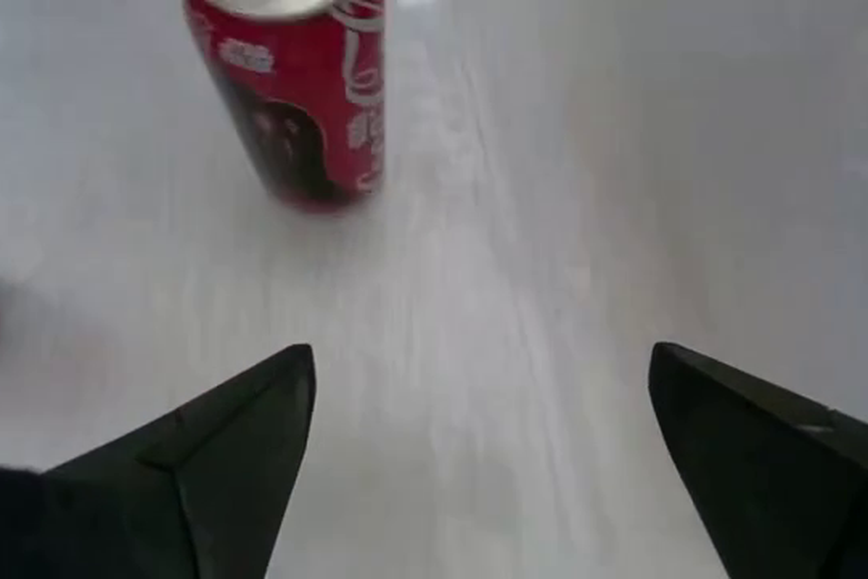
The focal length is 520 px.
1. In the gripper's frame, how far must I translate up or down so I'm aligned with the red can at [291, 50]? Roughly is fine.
up: 7 cm
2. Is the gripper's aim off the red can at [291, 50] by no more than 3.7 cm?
no
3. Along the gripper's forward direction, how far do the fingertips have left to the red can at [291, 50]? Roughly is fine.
8 cm
